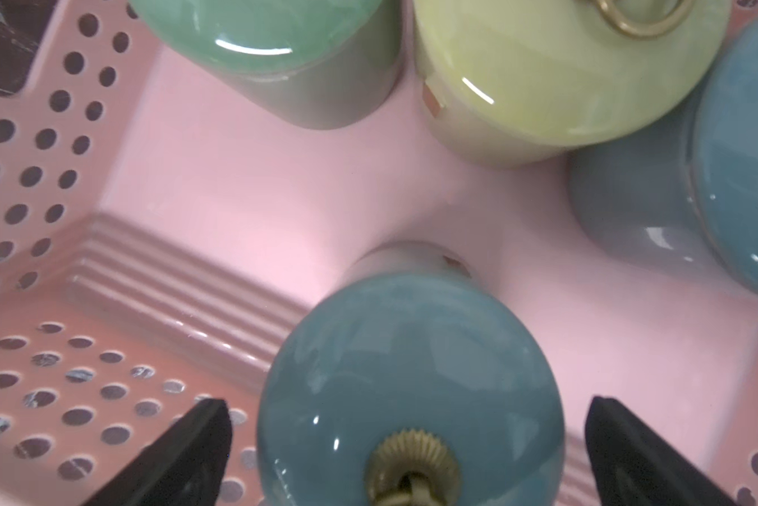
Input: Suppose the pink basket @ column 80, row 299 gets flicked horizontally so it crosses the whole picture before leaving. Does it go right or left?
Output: right
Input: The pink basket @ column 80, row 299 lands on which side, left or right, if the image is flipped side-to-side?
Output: right
